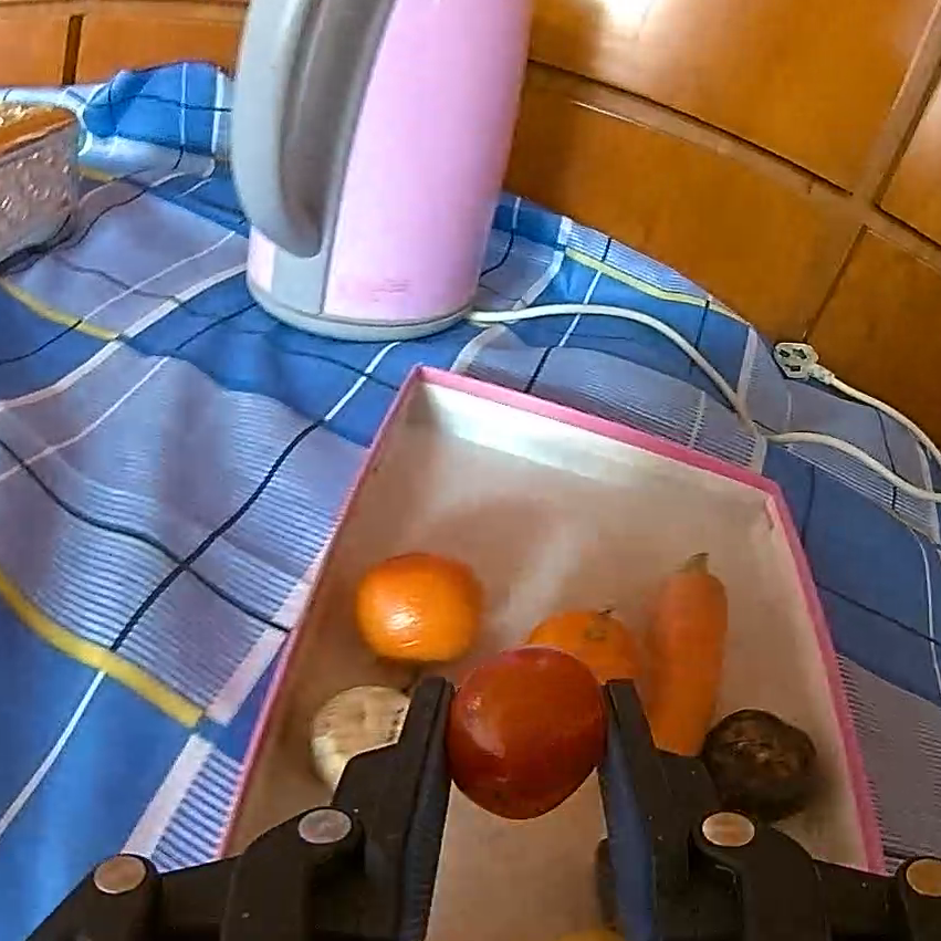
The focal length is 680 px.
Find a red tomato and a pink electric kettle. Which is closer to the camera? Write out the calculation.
Red tomato: at (530, 718), depth ≈ 10.2 cm
Pink electric kettle: at (383, 54), depth ≈ 25.0 cm
Depths: 10.2 < 25.0
Closer: red tomato
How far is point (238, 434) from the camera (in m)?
0.271
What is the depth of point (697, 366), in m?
0.471
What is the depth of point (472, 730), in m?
0.102
